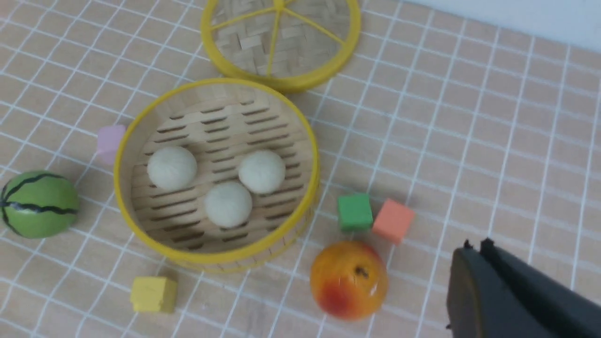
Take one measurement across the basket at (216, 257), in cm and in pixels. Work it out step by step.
True size ≈ 22.5 cm
Edges: (113, 169), (319, 180)
Apparent size = √((319 − 113)² + (180 − 169)²) = 206 px
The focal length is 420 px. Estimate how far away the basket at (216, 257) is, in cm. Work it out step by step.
Depth = focal length × true size ÷ apparent size = 420 × 22.5 ÷ 206 = 45.9 cm
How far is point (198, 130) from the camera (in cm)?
52.6
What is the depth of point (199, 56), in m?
0.603
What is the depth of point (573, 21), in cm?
55.9
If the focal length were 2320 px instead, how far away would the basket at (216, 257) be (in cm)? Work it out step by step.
Depth = focal length × true size ÷ apparent size = 2320 × 22.5 ÷ 206 = 253.4 cm
